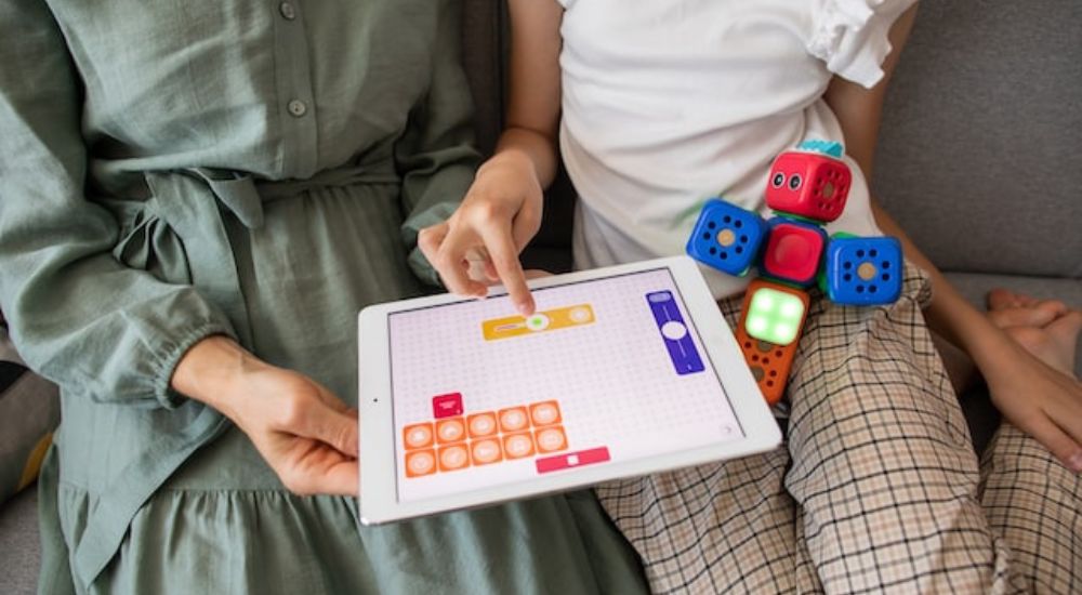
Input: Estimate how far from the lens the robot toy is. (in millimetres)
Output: roughly 646 mm
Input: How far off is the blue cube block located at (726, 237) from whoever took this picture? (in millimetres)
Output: roughly 635 mm
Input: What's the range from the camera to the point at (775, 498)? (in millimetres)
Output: roughly 646 mm
